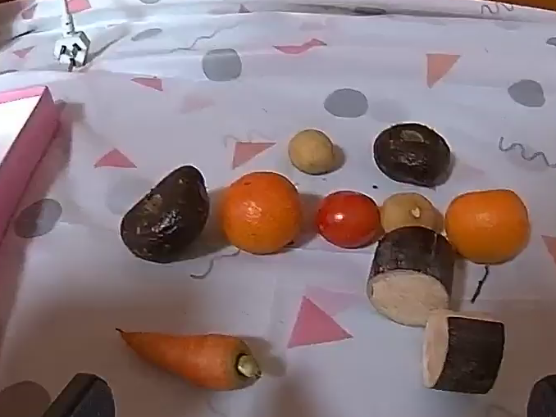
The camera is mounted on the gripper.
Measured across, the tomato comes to 29 mm.
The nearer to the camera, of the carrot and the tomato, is the carrot.
